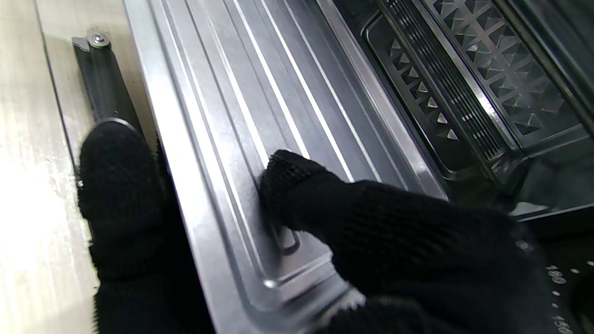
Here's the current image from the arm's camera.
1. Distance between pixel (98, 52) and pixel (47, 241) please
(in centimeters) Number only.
9.6
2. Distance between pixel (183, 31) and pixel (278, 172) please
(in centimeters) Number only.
8.9
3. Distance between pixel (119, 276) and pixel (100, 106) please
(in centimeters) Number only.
9.1
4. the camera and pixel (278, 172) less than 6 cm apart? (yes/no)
No
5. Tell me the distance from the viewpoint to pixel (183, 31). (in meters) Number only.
0.127
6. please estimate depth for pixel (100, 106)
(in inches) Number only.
4.9
